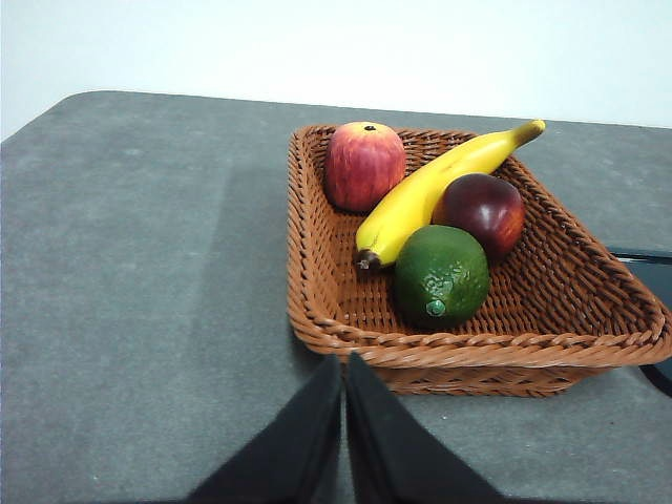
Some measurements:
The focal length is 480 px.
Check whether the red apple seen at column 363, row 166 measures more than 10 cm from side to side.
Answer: No.
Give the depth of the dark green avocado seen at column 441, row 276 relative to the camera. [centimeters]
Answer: 26.8 cm.
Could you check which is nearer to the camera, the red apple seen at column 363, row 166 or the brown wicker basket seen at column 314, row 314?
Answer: The brown wicker basket.
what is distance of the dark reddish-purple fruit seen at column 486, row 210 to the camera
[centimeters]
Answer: 32.6 cm.
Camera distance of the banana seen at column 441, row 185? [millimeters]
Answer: 372 mm.
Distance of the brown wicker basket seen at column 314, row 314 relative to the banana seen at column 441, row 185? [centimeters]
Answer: 19.7 cm.
